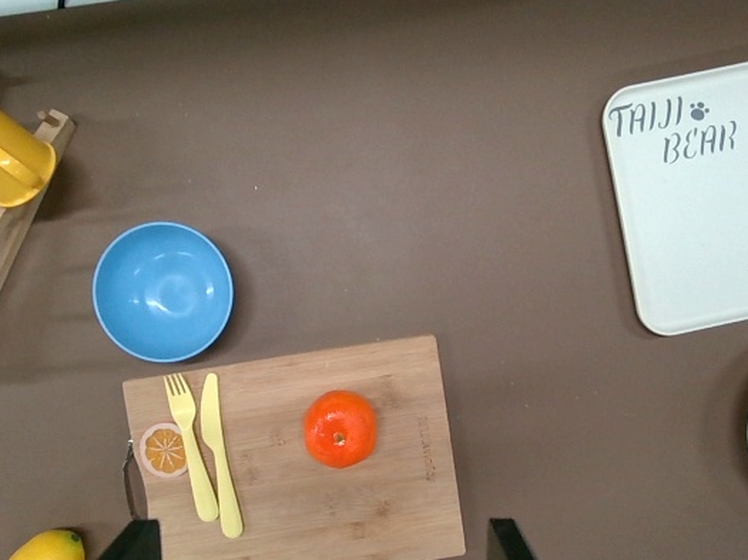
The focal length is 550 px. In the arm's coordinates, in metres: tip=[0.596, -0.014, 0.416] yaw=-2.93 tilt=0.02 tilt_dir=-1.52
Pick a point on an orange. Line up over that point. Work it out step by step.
Orange: pixel (338, 423)
Spot straight below the gripper: (350, 354)
Error right in the image ≈ -0.011 m
Error up in the image ≈ -0.058 m
Image right, in the arm's axes = (cos(yaw), sin(yaw)) = (cos(-2.93), sin(-2.93)) = (-0.978, -0.210)
Image up, in the arm's axes = (-sin(yaw), cos(yaw)) = (0.210, -0.978)
Move = error right · image right + error up · image up = -0.011 · (-0.978, -0.210) + (-0.058) · (0.210, -0.978) = (-0.001, 0.059) m
New position = tip + move = (0.596, -0.014) + (-0.001, 0.059) = (0.595, 0.045) m
Length of the move = √((-0.001)² + 0.059²) = 0.059 m
Lined up before moving (within 0.02 m)? 0.059 ≥ 0.02, so no
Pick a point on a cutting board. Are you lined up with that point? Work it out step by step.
Cutting board: pixel (319, 522)
Spot straight below the gripper: (350, 354)
Error right in the image ≈ -0.037 m
Error up in the image ≈ -0.177 m
Image right, in the arm's axes = (cos(yaw), sin(yaw)) = (cos(-2.93), sin(-2.93)) = (-0.978, -0.210)
Image up, in the arm's axes = (-sin(yaw), cos(yaw)) = (0.210, -0.978)
Move = error right · image right + error up · image up = -0.037 · (-0.978, -0.210) + (-0.177) · (0.210, -0.978) = (-0.001, 0.181) m
New position = tip + move = (0.596, -0.014) + (-0.001, 0.181) = (0.595, 0.167) m
Length of the move = √((-0.001)² + 0.181²) = 0.181 m
Lined up (within 0.02 m)? 0.181 ≥ 0.02, so no
